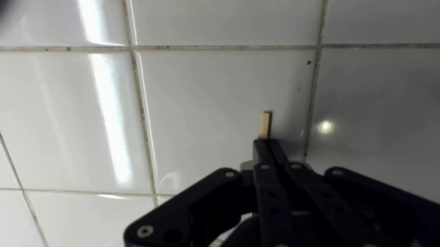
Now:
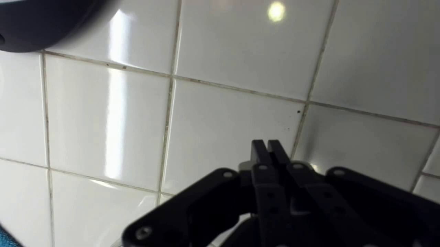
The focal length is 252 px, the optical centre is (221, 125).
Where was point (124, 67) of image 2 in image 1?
[68, 48]
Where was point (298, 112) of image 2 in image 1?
[308, 62]
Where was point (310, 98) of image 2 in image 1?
[322, 41]
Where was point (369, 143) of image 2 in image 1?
[411, 86]
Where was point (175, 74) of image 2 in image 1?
[135, 44]
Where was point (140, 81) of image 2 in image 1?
[93, 64]
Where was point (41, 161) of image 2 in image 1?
[11, 183]
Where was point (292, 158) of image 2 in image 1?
[309, 126]
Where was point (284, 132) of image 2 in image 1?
[294, 94]
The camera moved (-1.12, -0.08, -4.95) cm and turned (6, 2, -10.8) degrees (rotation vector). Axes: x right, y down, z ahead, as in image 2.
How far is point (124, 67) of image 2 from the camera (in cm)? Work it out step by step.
Match in image 1: (68, 48)
Lens distortion: small
With the camera's turn undone = (68, 48) rotated by (-6, -2, 10.8) degrees = (76, 47)
Parallax in x = 76 - 124 = -48 px
Pixels from centre = 76 - 221 = -145 px
Depth = (focal length × move right - pixels from centre × move ahead) / parallax = (252 × (-1.12) - (-145) × (-4.95)) / (-48) = (-282.24 - 717.75) / (-48) = -999.99 / (-48) = 20.8 cm
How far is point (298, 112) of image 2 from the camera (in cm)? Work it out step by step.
Match in image 1: (308, 62)
Lens distortion: small
With the camera's turn undone = (308, 62) rotated by (-6, -2, 10.8) degrees = (304, 106)
Parallax in x = 304 - 298 = 6 px, too small to triangulate
Estimated depth ≈ 20.3 cm
